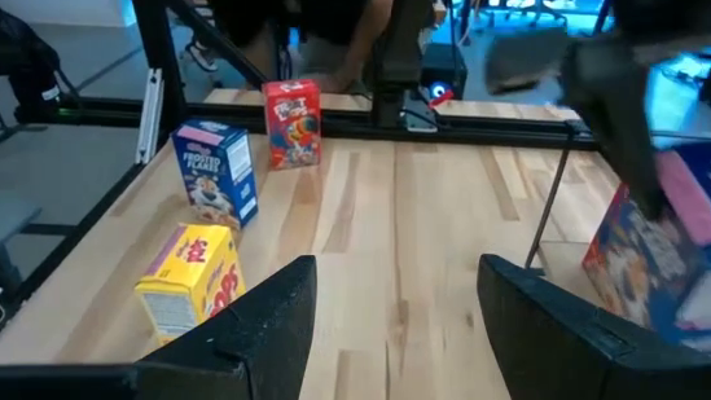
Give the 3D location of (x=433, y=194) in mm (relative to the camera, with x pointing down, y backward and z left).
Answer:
(-7, -594, -110)

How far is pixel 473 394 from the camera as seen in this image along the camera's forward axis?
35.3 cm

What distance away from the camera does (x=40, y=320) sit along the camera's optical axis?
0.410 m

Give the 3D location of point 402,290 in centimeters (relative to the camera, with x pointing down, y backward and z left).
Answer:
(9.7, -44.8, -5.0)

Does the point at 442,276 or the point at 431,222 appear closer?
the point at 442,276

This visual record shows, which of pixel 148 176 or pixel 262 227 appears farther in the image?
pixel 148 176

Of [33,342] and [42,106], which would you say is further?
[42,106]

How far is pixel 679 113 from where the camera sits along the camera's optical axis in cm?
286.3

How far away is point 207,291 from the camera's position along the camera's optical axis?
1.026 feet

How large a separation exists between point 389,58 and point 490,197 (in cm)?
25.2

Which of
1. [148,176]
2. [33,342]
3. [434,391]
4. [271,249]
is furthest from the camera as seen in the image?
[148,176]

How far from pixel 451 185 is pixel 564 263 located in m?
0.223

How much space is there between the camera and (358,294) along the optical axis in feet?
1.451

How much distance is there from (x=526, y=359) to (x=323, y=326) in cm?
34.8

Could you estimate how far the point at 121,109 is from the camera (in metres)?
0.789

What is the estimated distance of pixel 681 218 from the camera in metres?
0.187

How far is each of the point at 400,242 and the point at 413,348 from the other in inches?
5.87

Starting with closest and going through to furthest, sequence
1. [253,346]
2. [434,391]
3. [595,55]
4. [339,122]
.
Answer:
[253,346]
[595,55]
[434,391]
[339,122]

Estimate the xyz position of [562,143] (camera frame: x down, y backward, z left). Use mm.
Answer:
(-97, -700, -351)

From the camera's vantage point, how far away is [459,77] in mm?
2001

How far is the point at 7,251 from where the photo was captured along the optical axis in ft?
1.547

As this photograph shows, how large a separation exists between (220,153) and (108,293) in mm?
184
